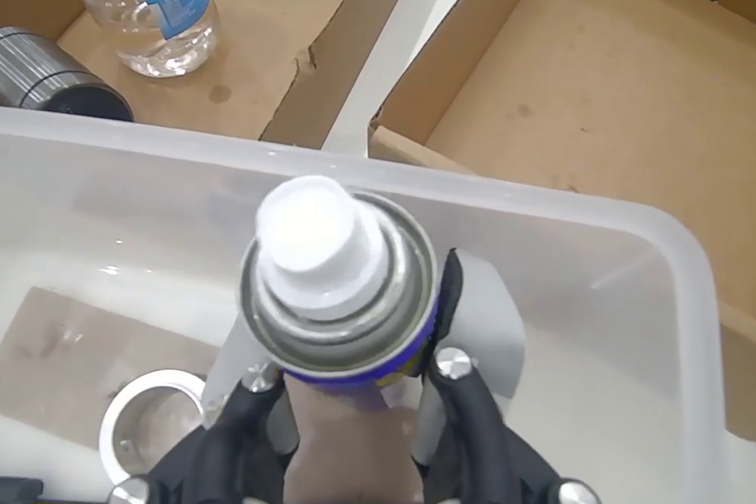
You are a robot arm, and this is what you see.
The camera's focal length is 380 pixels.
In the real world, how wide is the white cap?
22 mm
From where this photo was taken, how far away is the white cap?
61 mm
